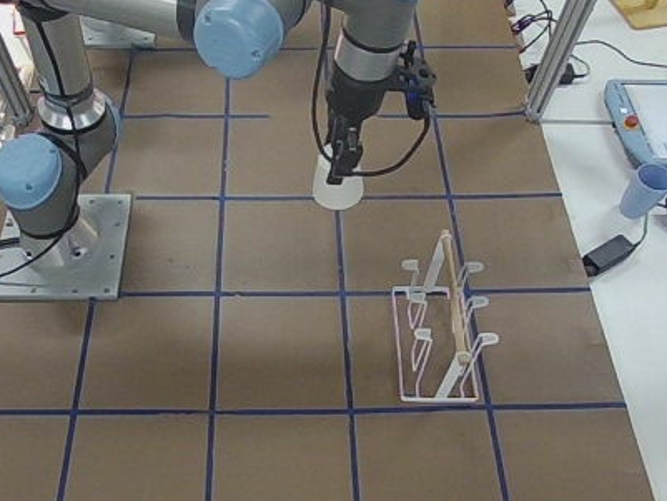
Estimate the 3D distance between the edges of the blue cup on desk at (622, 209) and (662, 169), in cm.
11.3
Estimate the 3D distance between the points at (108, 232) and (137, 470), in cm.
49.3
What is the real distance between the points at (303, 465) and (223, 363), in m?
0.234
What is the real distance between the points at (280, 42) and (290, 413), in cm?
63.1
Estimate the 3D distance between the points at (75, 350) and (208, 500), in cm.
37.6
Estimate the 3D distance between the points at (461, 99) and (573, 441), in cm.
84.1
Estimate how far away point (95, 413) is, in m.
1.064
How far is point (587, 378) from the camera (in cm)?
108.7
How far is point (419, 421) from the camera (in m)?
1.053
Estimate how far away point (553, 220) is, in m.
1.264
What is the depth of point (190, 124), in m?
1.408
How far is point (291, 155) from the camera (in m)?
1.357
